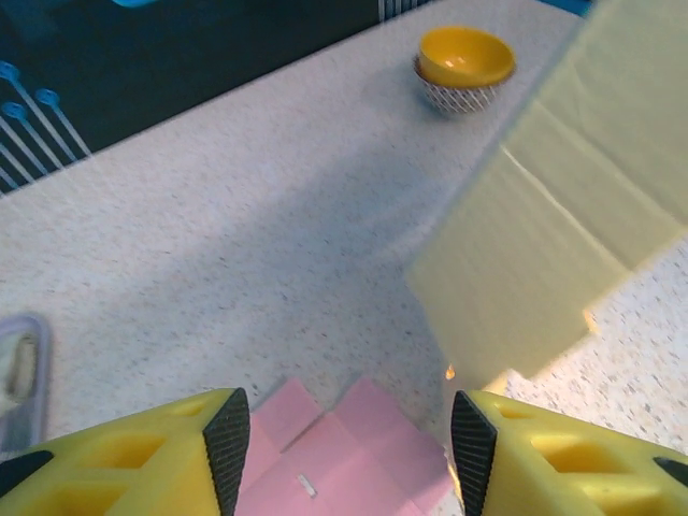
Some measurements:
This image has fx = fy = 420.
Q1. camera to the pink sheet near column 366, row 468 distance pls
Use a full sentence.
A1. The distance from the camera to the pink sheet near column 366, row 468 is 29.8 centimeters.

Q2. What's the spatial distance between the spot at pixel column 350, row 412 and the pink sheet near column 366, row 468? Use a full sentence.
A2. The vector from the spot at pixel column 350, row 412 to the pink sheet near column 366, row 468 has a length of 4.1 centimeters.

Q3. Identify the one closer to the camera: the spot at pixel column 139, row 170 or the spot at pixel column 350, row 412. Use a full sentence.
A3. Of the spot at pixel column 139, row 170 and the spot at pixel column 350, row 412, the one in front from the camera's view is the spot at pixel column 350, row 412.

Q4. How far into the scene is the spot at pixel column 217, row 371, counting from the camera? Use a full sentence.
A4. The camera is separated from the spot at pixel column 217, row 371 by 35.4 centimeters.

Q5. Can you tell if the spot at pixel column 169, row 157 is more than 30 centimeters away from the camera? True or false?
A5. True.

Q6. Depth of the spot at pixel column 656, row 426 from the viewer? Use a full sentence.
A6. By my estimate, the spot at pixel column 656, row 426 is 30.1 centimeters from the camera.

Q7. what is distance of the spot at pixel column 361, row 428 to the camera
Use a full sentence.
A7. The camera is separated from the spot at pixel column 361, row 428 by 31.3 centimeters.

